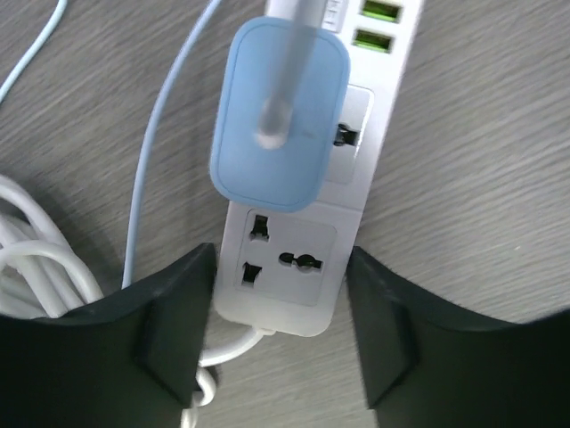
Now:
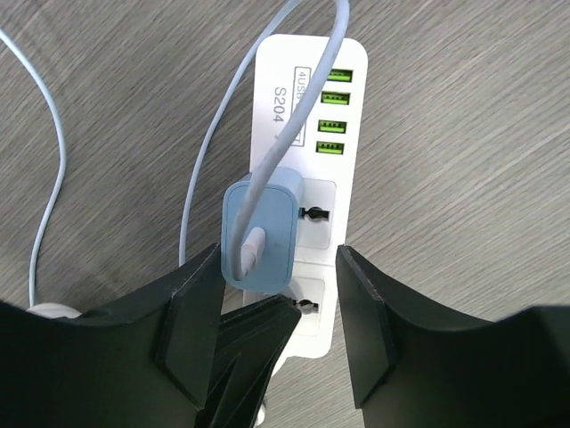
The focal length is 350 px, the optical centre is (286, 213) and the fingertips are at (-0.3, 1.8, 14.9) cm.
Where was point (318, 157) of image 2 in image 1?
[355, 52]
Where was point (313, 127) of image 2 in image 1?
[354, 8]
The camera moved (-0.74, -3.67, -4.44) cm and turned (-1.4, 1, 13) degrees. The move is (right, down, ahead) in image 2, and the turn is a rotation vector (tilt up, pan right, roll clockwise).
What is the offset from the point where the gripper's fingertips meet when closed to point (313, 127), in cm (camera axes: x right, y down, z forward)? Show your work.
Match in image 1: (354, 8)
Lens distortion: small
With the camera's turn undone = (354, 8) rotated by (1.4, -1, -13) degrees = (299, -13)
Shift in y = -13 - 127 = -140 px
Pixels from centre = -13 - 213 = -226 px
Depth = (focal length * move down - pixels from centre * move ahead) / shift = (350 * (-3.67) - (-226) * (-4.44)) / (-140) = (-1284.5 - 1003.44) / (-140) = -2287.94 / (-140) = 16.3 cm
Right of the camera = (x - centre x) * depth / focal length = (313 - 286) * 16.3 / 350 = 1.3 cm
Down from the camera = (y - centre y) * depth / focal length = (127 - 213) * 16.3 / 350 = -4.0 cm
From the fingertips = (right, down, depth) - fingertips = (1.3, -4.0, 16.3) - (-0.3, 1.8, 14.9) = (1.6, -5.8, 1.4) cm
Between the fingers? no
